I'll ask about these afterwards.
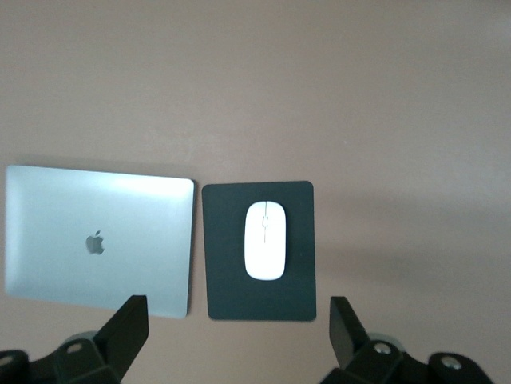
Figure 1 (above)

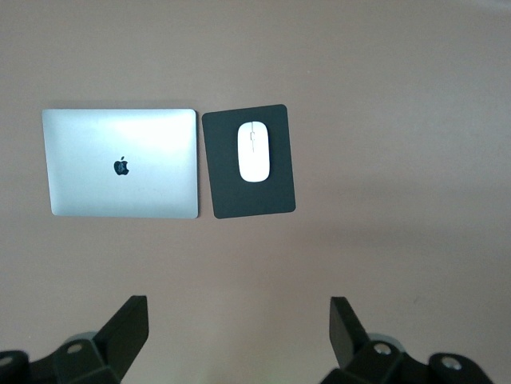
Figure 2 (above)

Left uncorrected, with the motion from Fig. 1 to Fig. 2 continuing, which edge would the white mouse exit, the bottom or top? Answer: Top
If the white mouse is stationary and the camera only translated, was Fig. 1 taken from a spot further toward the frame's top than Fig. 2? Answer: Yes
